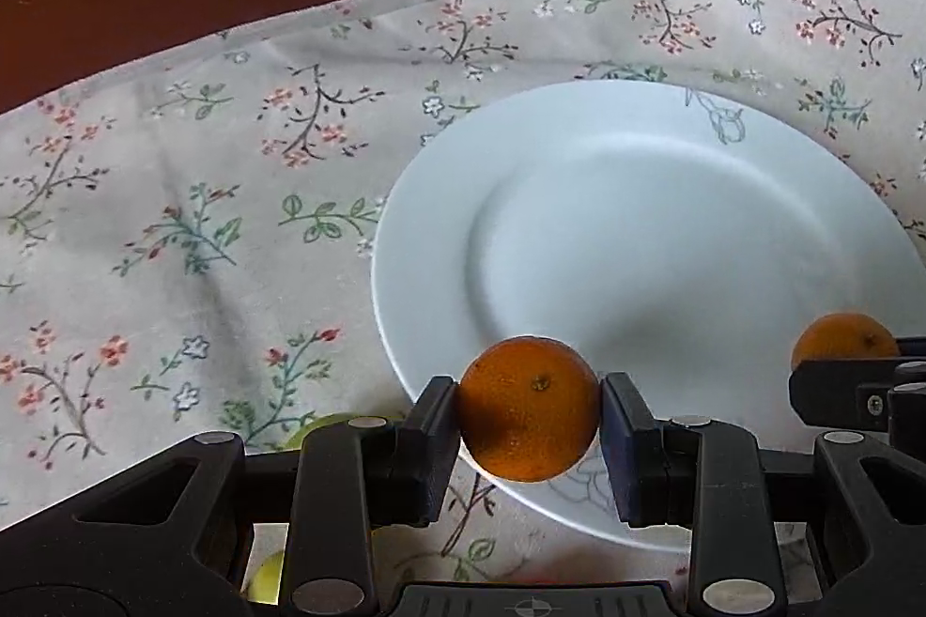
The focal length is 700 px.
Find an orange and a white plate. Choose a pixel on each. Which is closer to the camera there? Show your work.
Orange: pixel (531, 398), depth ≈ 14.3 cm
White plate: pixel (671, 233), depth ≈ 26.1 cm
Depths: 14.3 < 26.1
Closer to the camera: orange
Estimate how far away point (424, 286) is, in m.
0.22
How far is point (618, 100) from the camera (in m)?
0.30
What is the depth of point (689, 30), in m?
0.37
